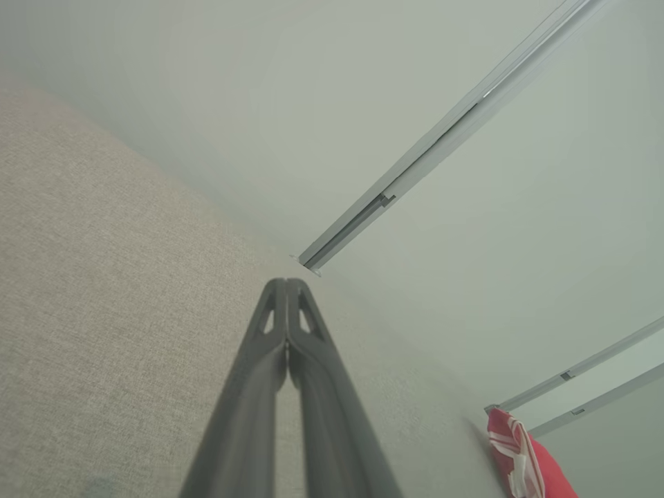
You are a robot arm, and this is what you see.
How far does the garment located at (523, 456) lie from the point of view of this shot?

approx. 481 mm

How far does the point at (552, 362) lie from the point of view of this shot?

approx. 1261 mm

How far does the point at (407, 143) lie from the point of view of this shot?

approx. 746 mm

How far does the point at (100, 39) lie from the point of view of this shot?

approx. 520 mm

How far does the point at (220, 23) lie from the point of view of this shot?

approx. 555 mm

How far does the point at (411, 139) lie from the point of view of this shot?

approx. 743 mm

